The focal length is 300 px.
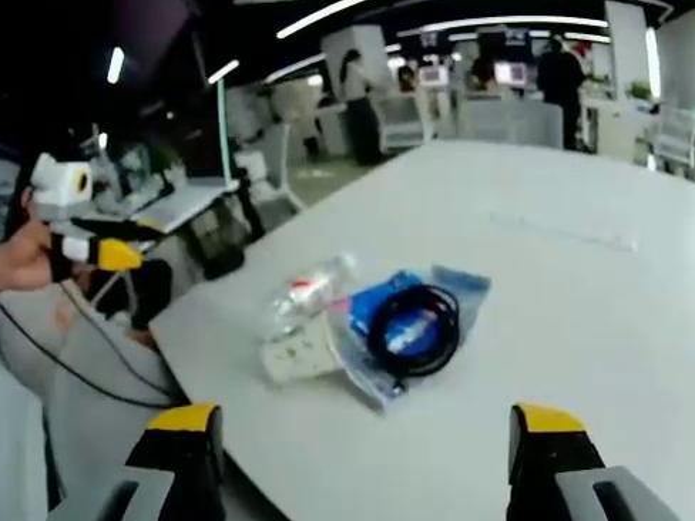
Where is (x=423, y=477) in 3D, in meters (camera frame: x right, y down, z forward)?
(0.064, 0.184, 0.202)

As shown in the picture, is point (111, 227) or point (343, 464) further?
point (111, 227)

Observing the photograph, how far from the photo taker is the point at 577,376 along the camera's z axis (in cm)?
22.9

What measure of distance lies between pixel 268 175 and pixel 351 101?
1.984 m

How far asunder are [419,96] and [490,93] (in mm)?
647

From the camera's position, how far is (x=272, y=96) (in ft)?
13.780

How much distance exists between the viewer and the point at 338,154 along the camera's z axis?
159.25 inches

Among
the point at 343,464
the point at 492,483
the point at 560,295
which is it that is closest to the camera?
the point at 492,483

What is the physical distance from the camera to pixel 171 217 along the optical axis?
55.1cm

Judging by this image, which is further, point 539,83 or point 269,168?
point 539,83

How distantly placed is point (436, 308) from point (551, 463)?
11.05 inches

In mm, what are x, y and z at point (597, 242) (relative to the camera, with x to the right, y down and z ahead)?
(427, -36, 387)

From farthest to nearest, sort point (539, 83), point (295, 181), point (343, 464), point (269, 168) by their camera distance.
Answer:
point (295, 181)
point (539, 83)
point (269, 168)
point (343, 464)

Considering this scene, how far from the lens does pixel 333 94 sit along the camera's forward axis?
13.255 feet

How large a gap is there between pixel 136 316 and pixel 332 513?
1.493 m

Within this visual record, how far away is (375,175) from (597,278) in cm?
68.4

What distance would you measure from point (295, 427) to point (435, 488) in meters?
0.153

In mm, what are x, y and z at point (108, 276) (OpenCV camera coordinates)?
(-1210, 67, 1179)

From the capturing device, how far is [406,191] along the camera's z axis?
0.726 meters

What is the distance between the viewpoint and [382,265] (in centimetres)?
48.3

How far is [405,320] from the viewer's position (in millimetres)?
339

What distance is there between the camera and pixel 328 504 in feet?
0.649

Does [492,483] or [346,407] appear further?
[346,407]
